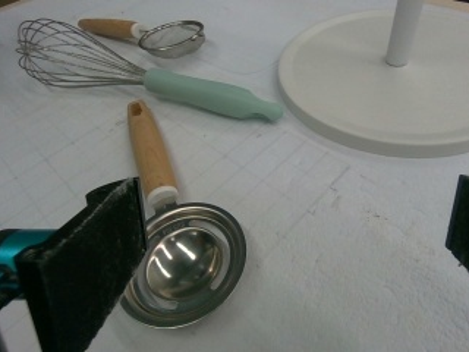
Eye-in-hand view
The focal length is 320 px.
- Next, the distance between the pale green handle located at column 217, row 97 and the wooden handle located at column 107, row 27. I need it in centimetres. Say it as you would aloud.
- twenty-two centimetres
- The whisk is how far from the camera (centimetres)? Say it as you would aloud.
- thirty-seven centimetres
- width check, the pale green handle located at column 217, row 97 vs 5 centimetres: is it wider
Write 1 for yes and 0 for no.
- 0
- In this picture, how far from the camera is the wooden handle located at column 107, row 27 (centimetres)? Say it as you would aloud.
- thirty-seven centimetres
